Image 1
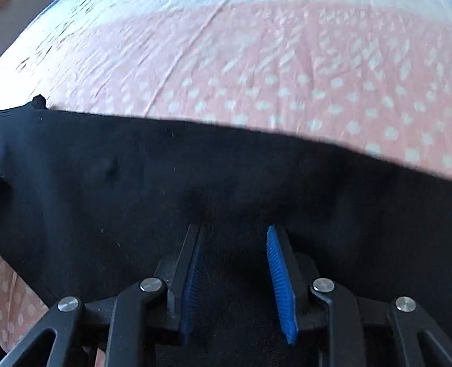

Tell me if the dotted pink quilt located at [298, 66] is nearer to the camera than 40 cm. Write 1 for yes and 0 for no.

1

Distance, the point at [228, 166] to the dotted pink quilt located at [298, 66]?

The real-world distance between the point at [228, 166] and the dotted pink quilt located at [298, 66] is approximately 10.9 cm.

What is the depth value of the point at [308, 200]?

From where the picture was taken, the point at [308, 200] is about 13.5 cm away.

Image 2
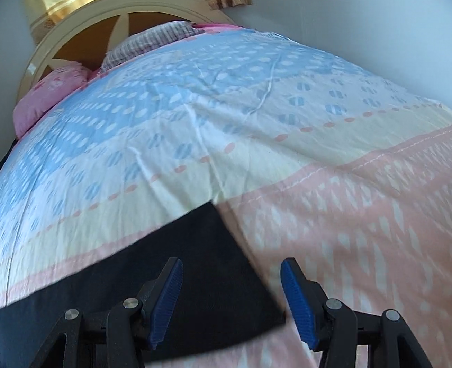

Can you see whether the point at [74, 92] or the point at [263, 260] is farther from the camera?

As for the point at [74, 92] and the point at [263, 260], the farther away is the point at [74, 92].

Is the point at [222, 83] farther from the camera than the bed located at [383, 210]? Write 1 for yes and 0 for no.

1

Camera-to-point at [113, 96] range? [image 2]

The depth of the point at [113, 96] is 51.4 cm.

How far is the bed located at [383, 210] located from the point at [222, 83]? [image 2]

As the crow flies, the bed located at [383, 210] to the point at [222, 83] is 33.6 cm.

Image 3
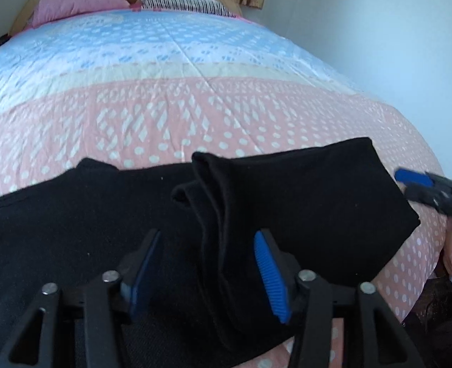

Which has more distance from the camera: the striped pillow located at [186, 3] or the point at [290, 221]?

Of the point at [290, 221] and the striped pillow located at [186, 3], the one with the larger depth is the striped pillow located at [186, 3].

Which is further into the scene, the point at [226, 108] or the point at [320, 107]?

Of the point at [226, 108] and the point at [320, 107], the one with the larger depth is the point at [320, 107].

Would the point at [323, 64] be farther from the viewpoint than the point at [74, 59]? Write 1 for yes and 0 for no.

1

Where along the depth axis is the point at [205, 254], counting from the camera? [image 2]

The distance from the camera to the point at [205, 254] comes out to 15.7 cm.

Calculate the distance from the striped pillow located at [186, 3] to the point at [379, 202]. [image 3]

In the real scene, the striped pillow located at [186, 3] and the point at [379, 202] are separated by 146.0 cm, point to point.

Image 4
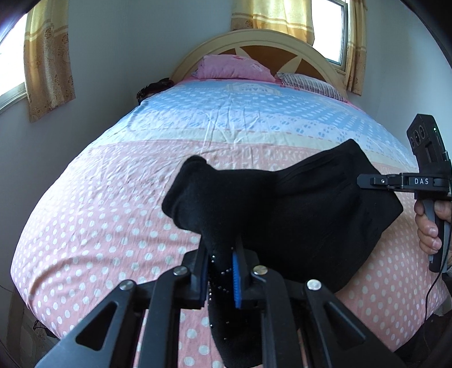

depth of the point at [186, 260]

In this image, the depth of the point at [186, 260] is roughly 8.7 cm.

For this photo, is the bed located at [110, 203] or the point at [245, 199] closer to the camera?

Measured from the camera, the closer of the bed located at [110, 203] and the point at [245, 199] is the point at [245, 199].

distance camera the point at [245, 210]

The point at [245, 210] has a depth from the camera of 12.2 cm.

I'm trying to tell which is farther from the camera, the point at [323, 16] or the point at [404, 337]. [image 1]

In terms of distance to the camera, between the point at [323, 16] and the point at [404, 337] the larger belongs to the point at [323, 16].

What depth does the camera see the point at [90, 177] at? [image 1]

Measured from the camera, the point at [90, 177] is 17.9 cm away.

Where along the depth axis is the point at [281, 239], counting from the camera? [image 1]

By my estimate, the point at [281, 239] is 10.4 cm from the camera.

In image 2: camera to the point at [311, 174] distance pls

The distance between the lens and the point at [311, 174] is 18.6 cm.

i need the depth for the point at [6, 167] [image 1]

By my estimate, the point at [6, 167] is 22.1 cm from the camera.

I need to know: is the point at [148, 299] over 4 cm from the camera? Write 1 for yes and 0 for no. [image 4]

1

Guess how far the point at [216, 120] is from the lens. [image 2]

The range from the camera to the point at [216, 120] is 28.3 cm.

